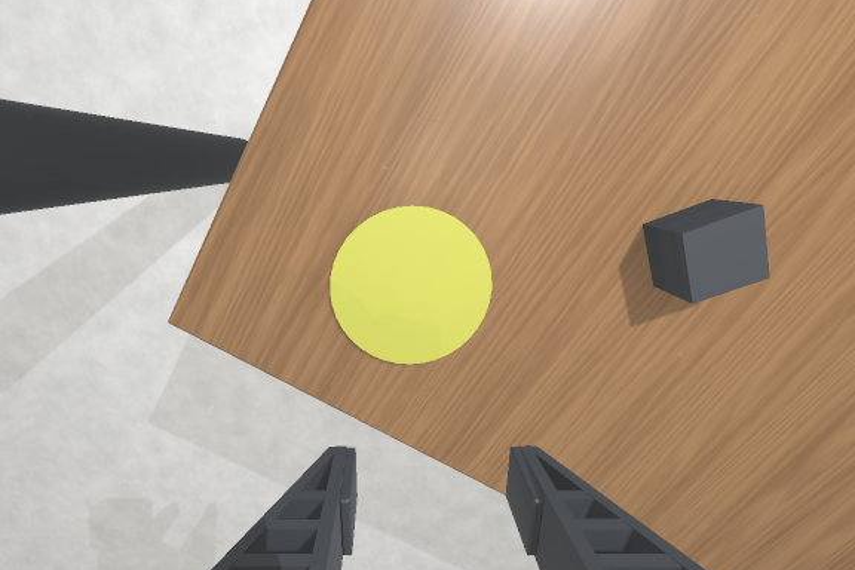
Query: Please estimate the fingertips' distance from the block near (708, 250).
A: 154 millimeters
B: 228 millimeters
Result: B: 228 millimeters
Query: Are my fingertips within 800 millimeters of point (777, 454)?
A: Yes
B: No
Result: A: Yes
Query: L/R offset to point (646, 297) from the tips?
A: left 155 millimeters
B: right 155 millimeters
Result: B: right 155 millimeters
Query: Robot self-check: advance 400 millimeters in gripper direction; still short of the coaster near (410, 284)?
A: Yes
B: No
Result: B: No
